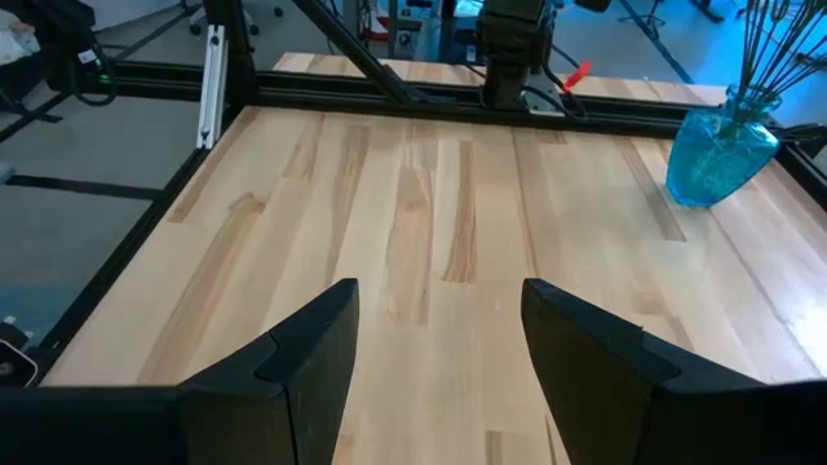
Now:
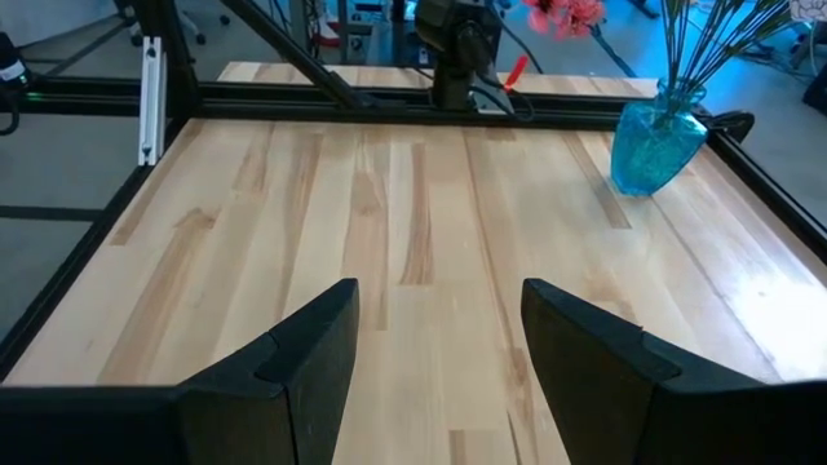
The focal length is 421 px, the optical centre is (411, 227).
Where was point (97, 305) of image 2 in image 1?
[154, 278]
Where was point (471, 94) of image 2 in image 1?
[522, 94]
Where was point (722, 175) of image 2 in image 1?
[791, 191]
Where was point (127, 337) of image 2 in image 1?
[180, 311]
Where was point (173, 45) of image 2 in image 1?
[234, 34]
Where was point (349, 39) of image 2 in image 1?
[397, 34]
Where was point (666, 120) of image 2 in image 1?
[733, 130]
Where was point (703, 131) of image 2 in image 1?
[775, 143]
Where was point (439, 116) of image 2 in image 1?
[489, 115]
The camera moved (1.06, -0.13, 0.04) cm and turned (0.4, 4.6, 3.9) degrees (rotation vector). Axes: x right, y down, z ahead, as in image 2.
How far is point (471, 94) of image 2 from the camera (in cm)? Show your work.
Same point in image 1: (522, 94)
Lens distortion: small
With the camera's turn undone = (522, 94) rotated by (-0.4, -4.6, -3.9) degrees = (477, 93)
Shift in x = 477 − 471 = 6 px, too small to triangulate
Depth by eye ≈ 59.0 cm
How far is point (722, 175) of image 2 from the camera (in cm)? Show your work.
Same point in image 1: (791, 191)
Lens distortion: small
With the camera's turn undone = (791, 191) rotated by (-0.4, -4.6, -3.9) degrees = (731, 173)
Shift in x = 731 − 722 = 9 px, too small to triangulate
Depth by eye ≈ 53.5 cm
